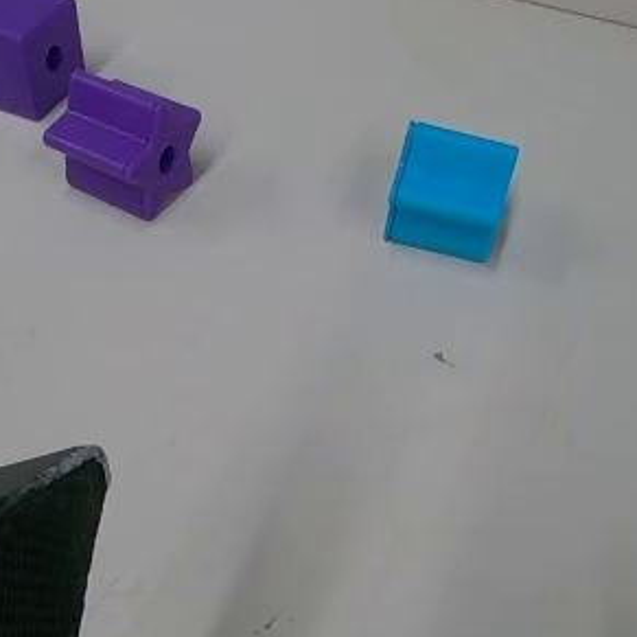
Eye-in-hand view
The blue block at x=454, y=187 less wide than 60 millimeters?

yes

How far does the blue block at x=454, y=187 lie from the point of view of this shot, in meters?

Close to 0.215 meters.

